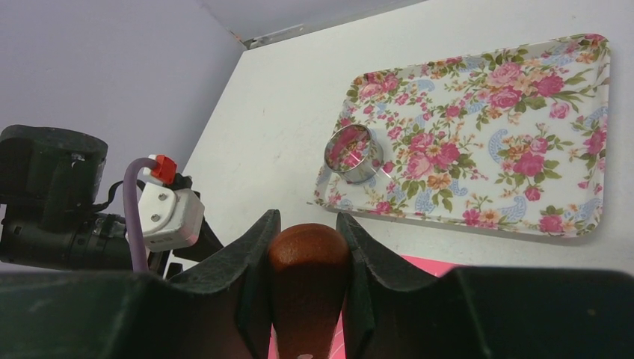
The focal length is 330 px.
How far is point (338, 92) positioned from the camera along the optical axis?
0.524m

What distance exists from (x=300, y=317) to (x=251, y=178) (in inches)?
18.21

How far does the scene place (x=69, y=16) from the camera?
1.898 feet

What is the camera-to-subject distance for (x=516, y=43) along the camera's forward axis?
0.374 metres

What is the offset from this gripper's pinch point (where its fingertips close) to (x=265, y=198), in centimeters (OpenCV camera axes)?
(-7.5, 1.3, 36.6)

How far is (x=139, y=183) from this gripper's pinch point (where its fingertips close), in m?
0.175

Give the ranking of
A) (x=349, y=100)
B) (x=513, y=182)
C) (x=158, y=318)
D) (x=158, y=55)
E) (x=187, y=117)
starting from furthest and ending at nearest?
(x=187, y=117), (x=158, y=55), (x=349, y=100), (x=513, y=182), (x=158, y=318)

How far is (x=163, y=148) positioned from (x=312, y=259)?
724 millimetres

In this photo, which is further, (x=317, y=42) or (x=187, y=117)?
(x=187, y=117)

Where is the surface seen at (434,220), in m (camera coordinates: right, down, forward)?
(0.121, 0.042, 0.327)

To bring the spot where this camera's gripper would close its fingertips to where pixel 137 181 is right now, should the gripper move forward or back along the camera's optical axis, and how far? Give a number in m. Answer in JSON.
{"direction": "forward", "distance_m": 0.104}

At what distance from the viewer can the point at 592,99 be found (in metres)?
0.299

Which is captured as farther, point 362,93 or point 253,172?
point 253,172

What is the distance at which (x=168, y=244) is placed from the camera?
0.841 ft

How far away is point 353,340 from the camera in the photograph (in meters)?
0.082

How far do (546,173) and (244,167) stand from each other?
44.9 centimetres

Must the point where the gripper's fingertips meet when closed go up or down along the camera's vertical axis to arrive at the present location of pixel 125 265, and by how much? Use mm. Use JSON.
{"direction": "down", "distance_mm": 57}

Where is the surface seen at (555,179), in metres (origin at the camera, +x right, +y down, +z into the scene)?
(0.217, 0.001, 0.288)

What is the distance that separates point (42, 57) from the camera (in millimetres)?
556

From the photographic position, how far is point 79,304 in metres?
0.031

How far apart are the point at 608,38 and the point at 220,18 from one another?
2.468ft

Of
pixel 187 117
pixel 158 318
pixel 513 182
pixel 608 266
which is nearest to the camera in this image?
pixel 158 318

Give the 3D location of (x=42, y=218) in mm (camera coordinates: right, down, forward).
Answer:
(-222, 33, 262)

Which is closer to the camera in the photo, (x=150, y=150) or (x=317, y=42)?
(x=317, y=42)

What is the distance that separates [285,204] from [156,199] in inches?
9.78

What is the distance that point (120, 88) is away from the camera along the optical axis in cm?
65.3

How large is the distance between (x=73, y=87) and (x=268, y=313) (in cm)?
69.0
